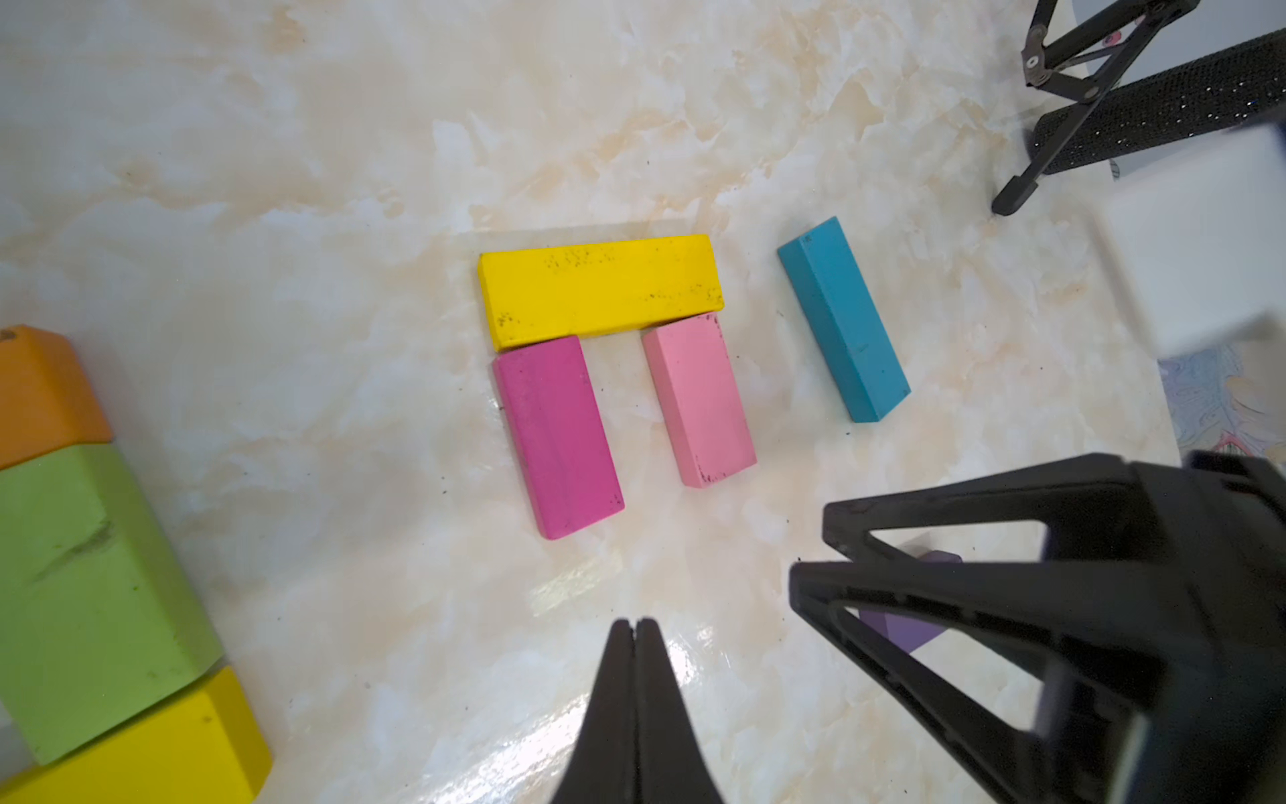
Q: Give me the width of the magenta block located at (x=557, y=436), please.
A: About 3.0 centimeters
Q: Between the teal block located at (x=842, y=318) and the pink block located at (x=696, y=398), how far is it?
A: About 8.6 centimeters
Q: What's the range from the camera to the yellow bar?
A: About 15.9 centimeters
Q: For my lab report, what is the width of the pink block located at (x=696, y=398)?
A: About 3.1 centimeters
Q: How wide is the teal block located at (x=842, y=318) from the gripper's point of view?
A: About 3.1 centimeters
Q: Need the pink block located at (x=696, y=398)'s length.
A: About 5.9 centimeters
